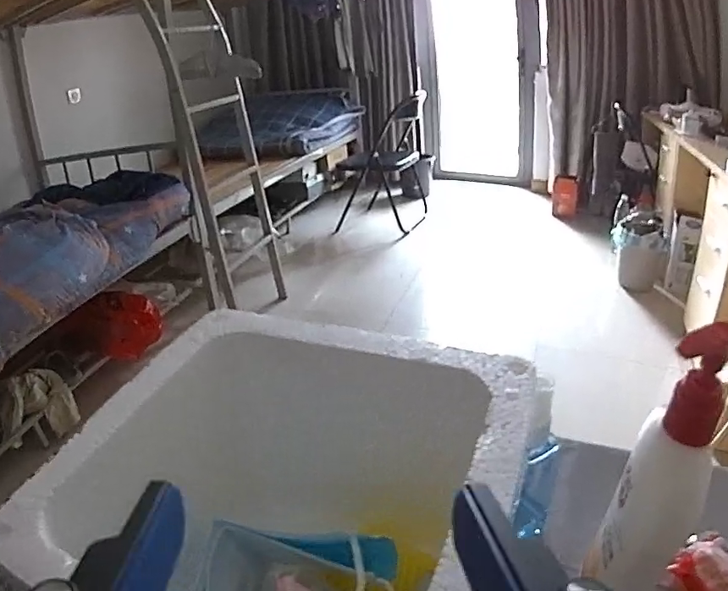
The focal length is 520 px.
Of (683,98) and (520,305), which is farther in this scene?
(683,98)

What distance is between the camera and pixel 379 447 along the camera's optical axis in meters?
0.25

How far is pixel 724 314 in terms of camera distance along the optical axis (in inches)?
56.89

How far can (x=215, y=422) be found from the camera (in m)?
0.25

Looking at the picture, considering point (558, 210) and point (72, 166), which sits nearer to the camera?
point (72, 166)

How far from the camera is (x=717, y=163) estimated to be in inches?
59.88

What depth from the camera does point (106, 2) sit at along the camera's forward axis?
6.549ft

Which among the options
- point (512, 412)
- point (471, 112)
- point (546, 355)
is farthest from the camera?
point (471, 112)

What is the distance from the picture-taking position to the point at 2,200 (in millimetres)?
2012

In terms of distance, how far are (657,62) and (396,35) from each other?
5.855 feet

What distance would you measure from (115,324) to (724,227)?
7.025ft

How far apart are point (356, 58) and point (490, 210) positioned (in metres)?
1.35

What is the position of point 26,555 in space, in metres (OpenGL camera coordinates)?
(-0.115, -0.087, -0.133)

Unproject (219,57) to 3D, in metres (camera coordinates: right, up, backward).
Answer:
(-0.534, 0.942, -1.813)

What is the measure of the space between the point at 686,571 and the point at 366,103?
3.62 meters

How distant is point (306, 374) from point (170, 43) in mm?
1654

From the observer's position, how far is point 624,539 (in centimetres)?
21.2

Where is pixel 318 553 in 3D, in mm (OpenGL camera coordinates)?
(-21, -127, -234)

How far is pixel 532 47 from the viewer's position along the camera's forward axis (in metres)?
3.21

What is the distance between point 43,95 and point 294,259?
5.236ft

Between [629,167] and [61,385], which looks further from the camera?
[629,167]

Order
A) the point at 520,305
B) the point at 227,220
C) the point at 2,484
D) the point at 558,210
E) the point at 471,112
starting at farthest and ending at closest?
the point at 471,112, the point at 558,210, the point at 227,220, the point at 520,305, the point at 2,484

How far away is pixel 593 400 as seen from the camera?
1584 mm
